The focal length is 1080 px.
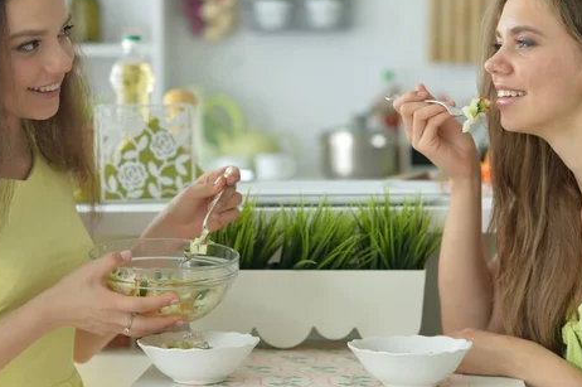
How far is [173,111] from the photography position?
1.96 m

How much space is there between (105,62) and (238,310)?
2.94 meters

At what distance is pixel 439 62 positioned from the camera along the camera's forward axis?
4.48 meters

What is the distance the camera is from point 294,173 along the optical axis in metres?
4.34

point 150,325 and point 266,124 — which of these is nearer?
point 150,325

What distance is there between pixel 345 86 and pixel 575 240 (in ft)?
9.33

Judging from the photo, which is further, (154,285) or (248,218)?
(248,218)

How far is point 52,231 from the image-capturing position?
160 cm

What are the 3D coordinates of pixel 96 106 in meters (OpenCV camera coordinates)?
(-0.35, -0.16, 1.95)

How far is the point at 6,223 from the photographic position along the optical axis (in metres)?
1.54

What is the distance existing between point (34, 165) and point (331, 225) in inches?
18.5

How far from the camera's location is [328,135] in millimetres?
4169

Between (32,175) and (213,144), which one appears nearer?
(32,175)

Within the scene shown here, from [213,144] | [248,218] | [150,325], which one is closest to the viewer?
[150,325]

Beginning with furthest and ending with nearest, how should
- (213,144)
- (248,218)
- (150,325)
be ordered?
(213,144) > (248,218) > (150,325)

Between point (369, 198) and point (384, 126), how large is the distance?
2.53 metres

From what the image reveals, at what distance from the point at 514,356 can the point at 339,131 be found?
2.60m

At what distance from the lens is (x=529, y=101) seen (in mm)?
1637

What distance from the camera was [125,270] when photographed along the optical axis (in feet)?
4.71

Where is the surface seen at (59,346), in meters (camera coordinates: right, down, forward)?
(-0.35, 0.23, 1.64)

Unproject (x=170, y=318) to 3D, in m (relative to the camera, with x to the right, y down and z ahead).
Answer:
(-0.16, 0.17, 1.44)

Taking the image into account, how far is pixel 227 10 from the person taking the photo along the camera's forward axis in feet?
14.6

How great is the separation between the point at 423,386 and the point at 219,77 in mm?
3244
